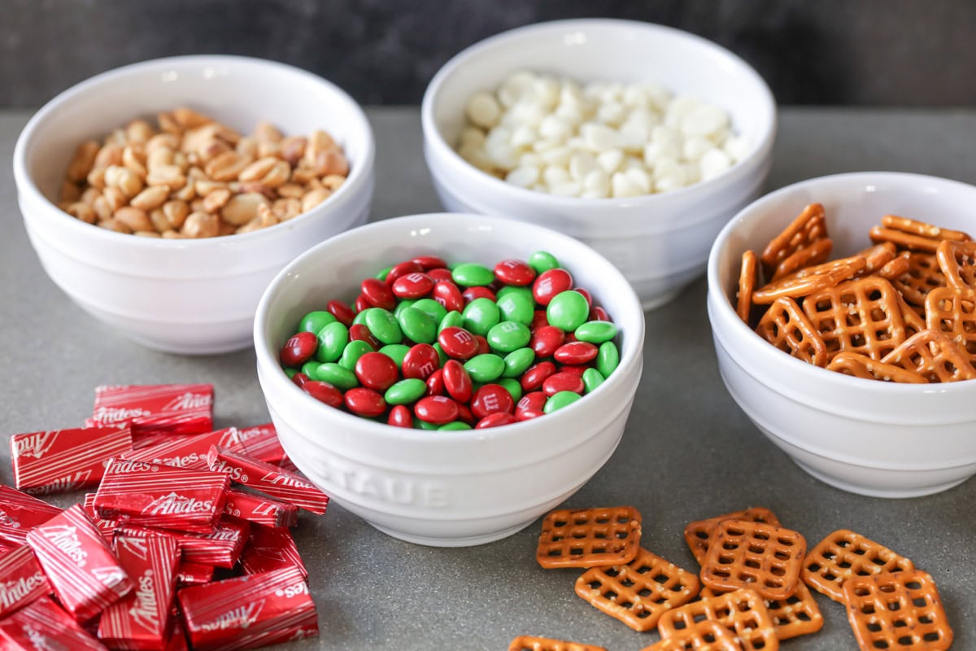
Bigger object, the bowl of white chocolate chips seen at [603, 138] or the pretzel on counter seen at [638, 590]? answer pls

bowl of white chocolate chips

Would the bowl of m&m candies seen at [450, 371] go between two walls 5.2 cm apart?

no

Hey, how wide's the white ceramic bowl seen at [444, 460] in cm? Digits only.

11.2

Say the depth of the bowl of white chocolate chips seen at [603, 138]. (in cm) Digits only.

62.1

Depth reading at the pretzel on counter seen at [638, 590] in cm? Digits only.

49.9

